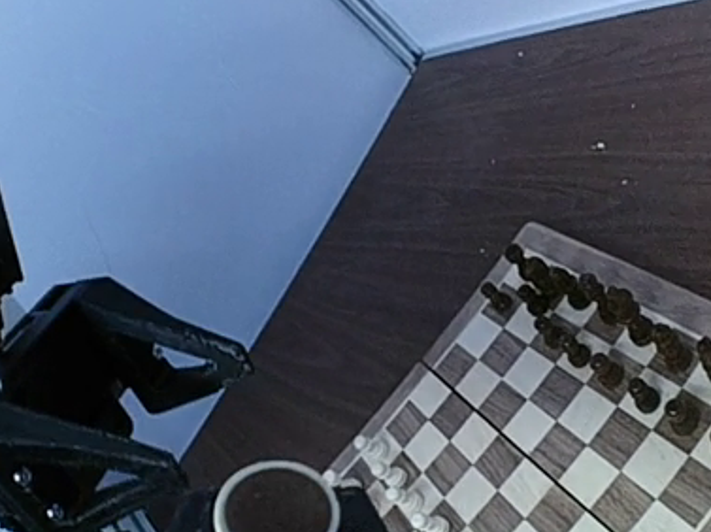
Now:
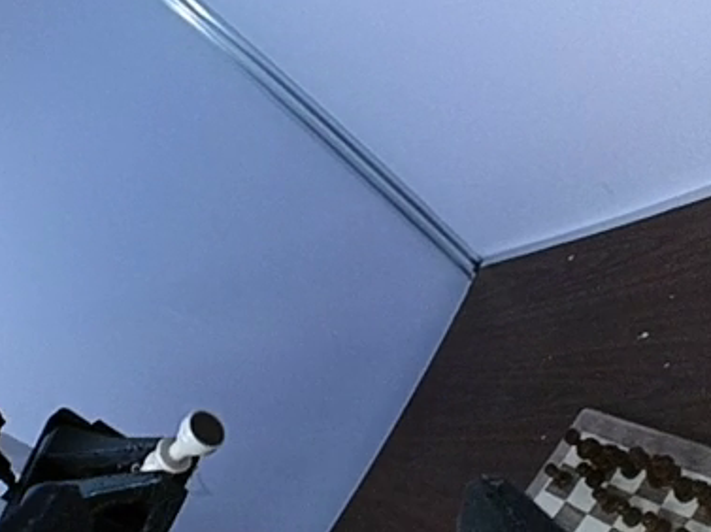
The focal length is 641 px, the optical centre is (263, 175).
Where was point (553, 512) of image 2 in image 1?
[489, 340]
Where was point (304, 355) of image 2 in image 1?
[226, 149]
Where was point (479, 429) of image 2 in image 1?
[413, 236]
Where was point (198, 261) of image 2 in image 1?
[109, 47]
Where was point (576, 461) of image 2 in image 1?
[517, 282]
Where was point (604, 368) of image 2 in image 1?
[553, 179]
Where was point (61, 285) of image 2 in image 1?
out of view
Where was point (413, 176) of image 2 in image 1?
out of view
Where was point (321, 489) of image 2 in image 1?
[246, 296]
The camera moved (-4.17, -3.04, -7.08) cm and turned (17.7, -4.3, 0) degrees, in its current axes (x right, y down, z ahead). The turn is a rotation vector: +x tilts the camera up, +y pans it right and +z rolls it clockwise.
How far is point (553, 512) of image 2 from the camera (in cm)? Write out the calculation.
Match in image 1: (489, 340)
Lens distortion: too large to triangulate
Estimated depth ≈ 44.6 cm
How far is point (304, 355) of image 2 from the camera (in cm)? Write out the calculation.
Match in image 1: (226, 149)
Lens distortion: small
Without the rotation = (226, 149) rotated by (-17.7, 4.3, 0) degrees = (274, 351)
Disparity in x = 274 − 304 = -30 px
Pixels from centre = 274 − 263 = 11 px
Depth = (focal length × move right − pixels from centre × move ahead) ÷ disparity = (641 × (-4.17) − 11 × (-7.08)) ÷ (-30) = (-2672.97 − (-77.88)) ÷ (-30) = -2595.09 ÷ (-30) = 86.5 cm
